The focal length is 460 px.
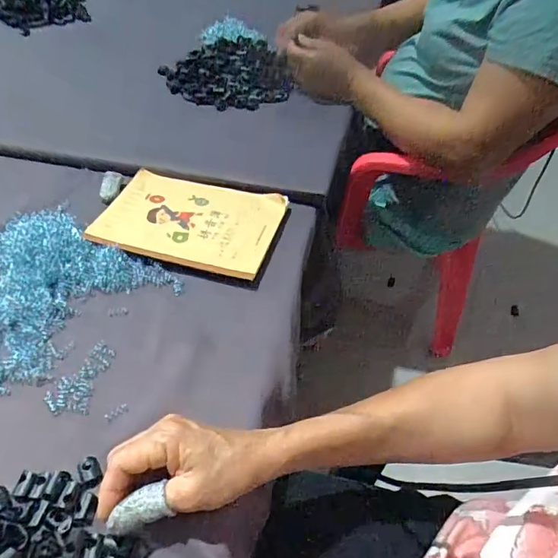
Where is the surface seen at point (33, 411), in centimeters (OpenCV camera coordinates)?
(-21.5, 11.6, 40.5)

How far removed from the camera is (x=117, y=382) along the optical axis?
431mm

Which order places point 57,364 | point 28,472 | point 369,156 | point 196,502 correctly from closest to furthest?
point 196,502 → point 28,472 → point 57,364 → point 369,156

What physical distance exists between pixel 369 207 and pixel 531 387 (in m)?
0.486

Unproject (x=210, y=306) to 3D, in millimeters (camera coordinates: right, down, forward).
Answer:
(-72, 29, 492)

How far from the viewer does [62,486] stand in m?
0.356

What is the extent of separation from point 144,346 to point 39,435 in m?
0.119

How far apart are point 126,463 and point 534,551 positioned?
0.855 feet

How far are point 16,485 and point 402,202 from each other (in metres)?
0.667

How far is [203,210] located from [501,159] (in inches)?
15.66

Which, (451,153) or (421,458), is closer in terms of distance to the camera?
(421,458)

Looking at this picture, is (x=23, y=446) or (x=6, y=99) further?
(x=6, y=99)

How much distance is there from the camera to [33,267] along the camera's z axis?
497mm

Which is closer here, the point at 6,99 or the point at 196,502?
the point at 196,502

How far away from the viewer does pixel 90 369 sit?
433 millimetres

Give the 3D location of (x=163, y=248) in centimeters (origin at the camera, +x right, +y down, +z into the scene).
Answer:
(-13.5, -3.5, 53.8)

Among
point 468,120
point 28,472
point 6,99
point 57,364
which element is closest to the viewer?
point 28,472

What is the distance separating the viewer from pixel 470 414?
1.230 feet

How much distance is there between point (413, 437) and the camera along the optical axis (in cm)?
37.1

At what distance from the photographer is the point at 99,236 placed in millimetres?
535

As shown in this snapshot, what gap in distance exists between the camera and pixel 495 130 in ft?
1.881

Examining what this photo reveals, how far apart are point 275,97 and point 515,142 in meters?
0.373

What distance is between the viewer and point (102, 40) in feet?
3.174
